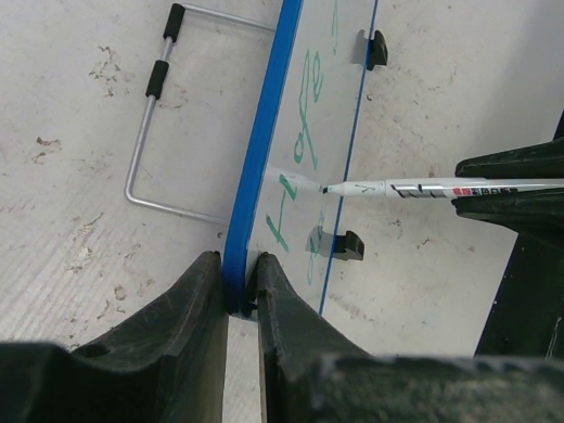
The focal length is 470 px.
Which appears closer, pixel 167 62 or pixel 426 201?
pixel 167 62

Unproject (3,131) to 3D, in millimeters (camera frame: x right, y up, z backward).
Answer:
(-179, 51, -290)

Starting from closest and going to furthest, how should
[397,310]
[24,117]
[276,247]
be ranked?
[276,247] → [24,117] → [397,310]

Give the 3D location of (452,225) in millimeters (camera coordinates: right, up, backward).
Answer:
(140, -11, -392)

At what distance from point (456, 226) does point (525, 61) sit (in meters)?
0.190

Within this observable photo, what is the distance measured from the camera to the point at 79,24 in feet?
1.047

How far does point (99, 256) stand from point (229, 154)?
0.375 feet

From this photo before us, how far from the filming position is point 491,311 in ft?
1.279

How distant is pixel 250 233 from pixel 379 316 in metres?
0.251

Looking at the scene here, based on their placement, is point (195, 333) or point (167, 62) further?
point (167, 62)

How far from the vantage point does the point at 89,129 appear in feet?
1.011

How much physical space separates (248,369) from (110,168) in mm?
165

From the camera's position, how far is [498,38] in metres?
0.451

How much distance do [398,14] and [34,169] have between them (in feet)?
1.065

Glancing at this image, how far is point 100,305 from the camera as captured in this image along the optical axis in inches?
11.42

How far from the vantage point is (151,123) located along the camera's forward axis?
1.061 ft

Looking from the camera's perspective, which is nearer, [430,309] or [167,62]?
[167,62]

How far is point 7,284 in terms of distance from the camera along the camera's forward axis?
10.80 inches

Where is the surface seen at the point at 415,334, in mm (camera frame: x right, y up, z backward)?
(102, -94, -363)

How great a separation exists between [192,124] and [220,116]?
0.022 m

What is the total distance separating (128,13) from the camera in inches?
13.11

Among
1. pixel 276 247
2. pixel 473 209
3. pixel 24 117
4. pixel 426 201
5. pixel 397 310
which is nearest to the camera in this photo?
pixel 276 247

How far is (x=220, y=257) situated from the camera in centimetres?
13.8
